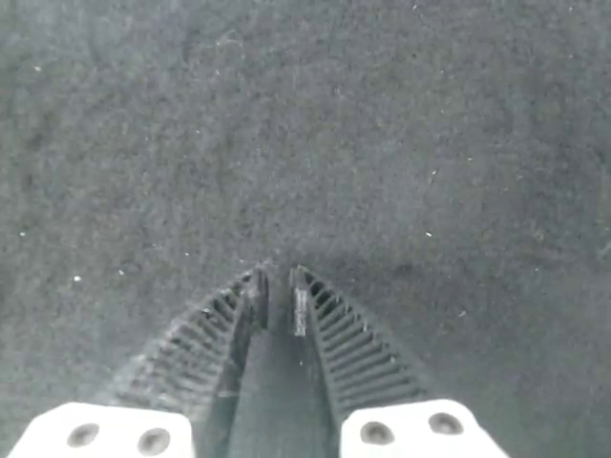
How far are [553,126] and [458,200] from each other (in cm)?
4.2

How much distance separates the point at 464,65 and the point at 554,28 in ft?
0.12

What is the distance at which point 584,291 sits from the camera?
145 mm

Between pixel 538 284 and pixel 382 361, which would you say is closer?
pixel 382 361

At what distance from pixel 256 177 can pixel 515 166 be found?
8.6 cm

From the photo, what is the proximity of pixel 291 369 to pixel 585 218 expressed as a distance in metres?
0.11

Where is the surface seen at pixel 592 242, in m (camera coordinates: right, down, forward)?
(0.098, 0.006, 0.146)

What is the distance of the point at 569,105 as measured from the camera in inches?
5.82

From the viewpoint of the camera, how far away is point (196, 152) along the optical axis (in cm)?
14.0

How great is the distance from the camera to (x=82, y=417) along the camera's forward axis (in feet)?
0.25

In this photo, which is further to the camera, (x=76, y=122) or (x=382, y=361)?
(x=76, y=122)

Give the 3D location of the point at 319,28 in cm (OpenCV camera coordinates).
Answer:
(0.6, -6.5, 14.5)

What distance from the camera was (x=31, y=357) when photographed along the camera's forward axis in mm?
132

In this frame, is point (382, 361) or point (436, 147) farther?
point (436, 147)

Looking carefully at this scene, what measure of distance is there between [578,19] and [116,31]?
15.6 centimetres

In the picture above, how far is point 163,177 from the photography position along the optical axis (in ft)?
0.46

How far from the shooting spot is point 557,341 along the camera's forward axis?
0.469ft

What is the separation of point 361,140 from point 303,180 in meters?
0.02

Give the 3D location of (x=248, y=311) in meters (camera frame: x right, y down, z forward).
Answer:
(-0.014, 0.024, 0.117)

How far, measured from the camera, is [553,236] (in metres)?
0.14

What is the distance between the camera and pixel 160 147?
0.14 m
